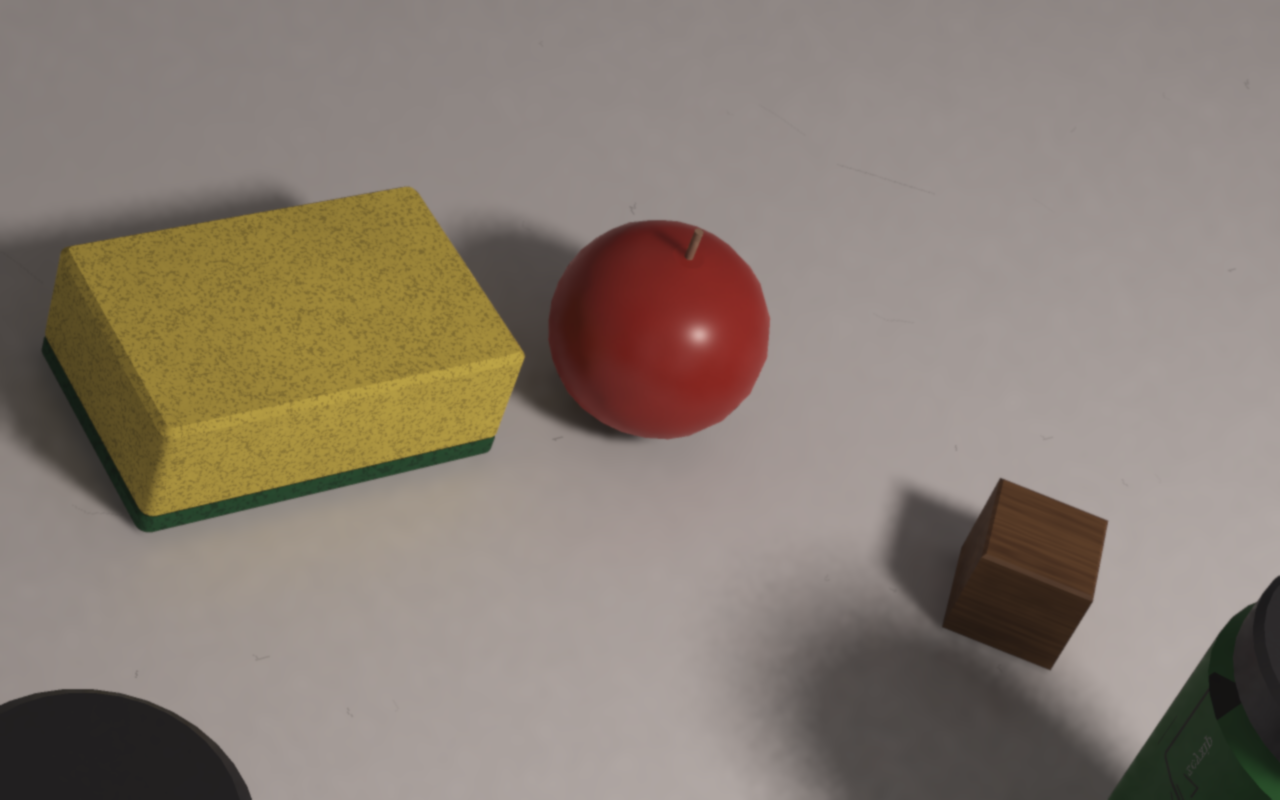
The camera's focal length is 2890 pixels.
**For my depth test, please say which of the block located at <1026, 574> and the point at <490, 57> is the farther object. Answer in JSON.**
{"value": "point at <490, 57>"}

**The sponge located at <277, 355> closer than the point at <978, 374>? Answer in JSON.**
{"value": true}

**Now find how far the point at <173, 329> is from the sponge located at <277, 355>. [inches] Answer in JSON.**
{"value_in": 1.1}

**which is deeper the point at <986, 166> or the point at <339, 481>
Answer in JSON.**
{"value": "point at <986, 166>"}

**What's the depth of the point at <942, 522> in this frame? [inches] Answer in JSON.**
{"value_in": 33.9}

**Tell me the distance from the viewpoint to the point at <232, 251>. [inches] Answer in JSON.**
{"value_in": 31.4}

